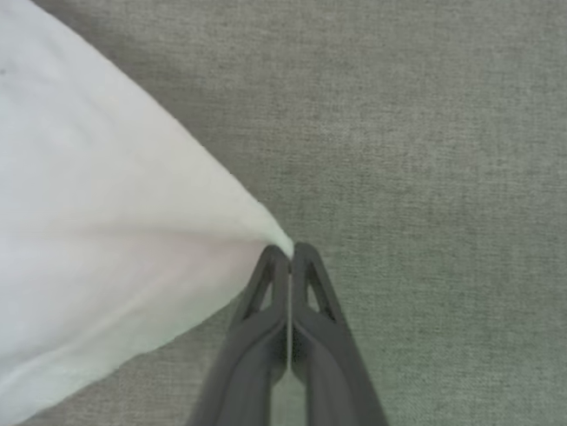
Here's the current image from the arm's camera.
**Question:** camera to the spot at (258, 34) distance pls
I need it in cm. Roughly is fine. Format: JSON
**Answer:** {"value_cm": 15}

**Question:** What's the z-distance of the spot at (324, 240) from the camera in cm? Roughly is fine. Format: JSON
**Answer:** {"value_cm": 15}

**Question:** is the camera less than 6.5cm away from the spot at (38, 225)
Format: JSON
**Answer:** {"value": false}

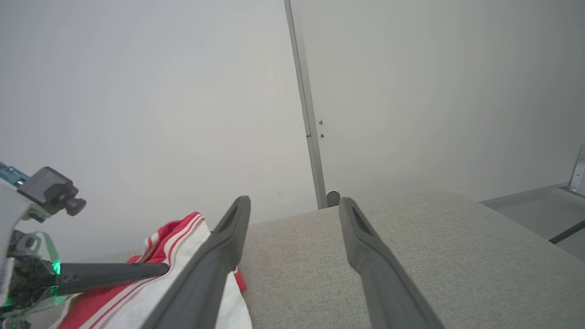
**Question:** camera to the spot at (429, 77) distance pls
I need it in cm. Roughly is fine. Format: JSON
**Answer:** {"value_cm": 63}

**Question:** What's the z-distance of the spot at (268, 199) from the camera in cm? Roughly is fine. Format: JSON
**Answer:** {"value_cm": 64}

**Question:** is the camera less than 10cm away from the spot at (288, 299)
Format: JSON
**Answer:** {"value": false}

